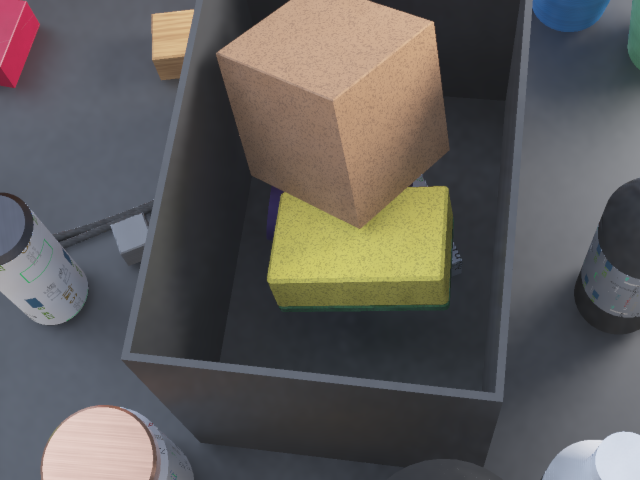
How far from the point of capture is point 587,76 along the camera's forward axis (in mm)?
850

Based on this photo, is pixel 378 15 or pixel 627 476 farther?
pixel 378 15

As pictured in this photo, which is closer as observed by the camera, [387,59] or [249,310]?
[387,59]

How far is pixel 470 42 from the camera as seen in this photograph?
77.5 cm

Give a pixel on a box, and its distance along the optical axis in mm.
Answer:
(338, 103), 589 mm

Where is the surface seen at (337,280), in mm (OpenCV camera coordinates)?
(11, 24, 642)

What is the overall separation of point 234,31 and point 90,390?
28.3 centimetres

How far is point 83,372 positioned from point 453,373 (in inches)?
10.76

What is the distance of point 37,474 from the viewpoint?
768 millimetres

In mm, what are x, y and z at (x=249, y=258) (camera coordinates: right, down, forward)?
(-54, 14, 814)

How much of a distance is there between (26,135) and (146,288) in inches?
13.58

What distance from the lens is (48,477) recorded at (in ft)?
2.15

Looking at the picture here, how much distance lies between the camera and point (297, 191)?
67.7cm

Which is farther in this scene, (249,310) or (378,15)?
(249,310)

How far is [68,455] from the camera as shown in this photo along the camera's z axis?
659 millimetres

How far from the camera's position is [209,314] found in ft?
2.42

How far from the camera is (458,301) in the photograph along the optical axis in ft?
2.58

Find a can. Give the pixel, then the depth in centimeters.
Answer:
(37, 267), 72.0 centimeters

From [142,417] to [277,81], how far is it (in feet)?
0.77
